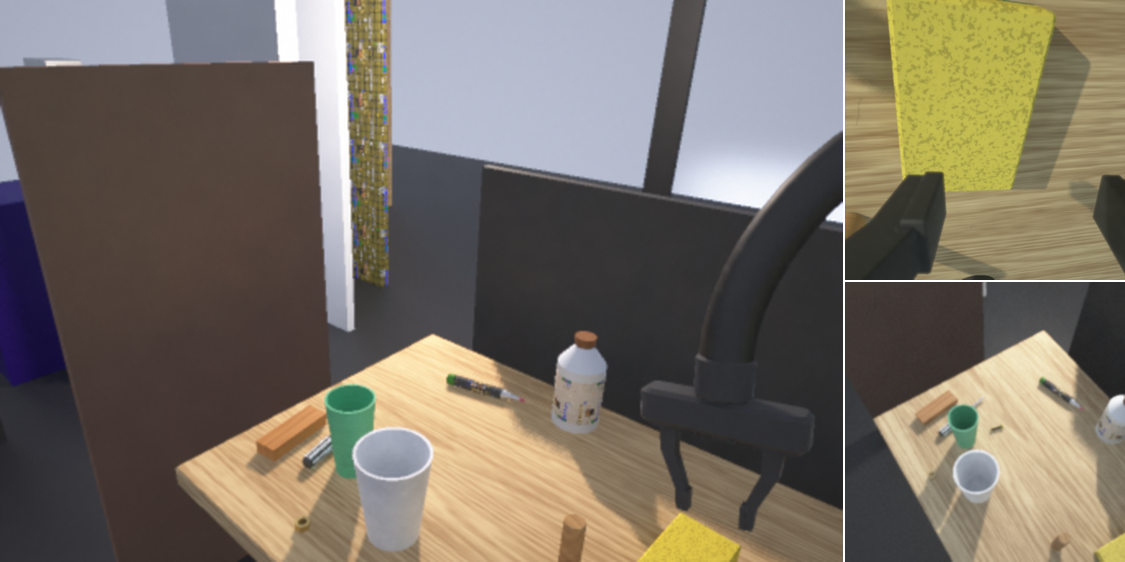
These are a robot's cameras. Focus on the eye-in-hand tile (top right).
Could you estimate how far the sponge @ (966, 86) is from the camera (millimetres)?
Approx. 112 mm.
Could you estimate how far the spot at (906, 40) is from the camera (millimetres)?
Approx. 97 mm.
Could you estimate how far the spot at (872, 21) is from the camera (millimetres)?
Approx. 116 mm.
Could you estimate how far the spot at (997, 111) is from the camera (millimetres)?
Approx. 122 mm.
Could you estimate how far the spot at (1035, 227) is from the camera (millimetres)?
Approx. 235 mm.
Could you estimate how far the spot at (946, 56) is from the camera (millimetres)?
Approx. 103 mm.
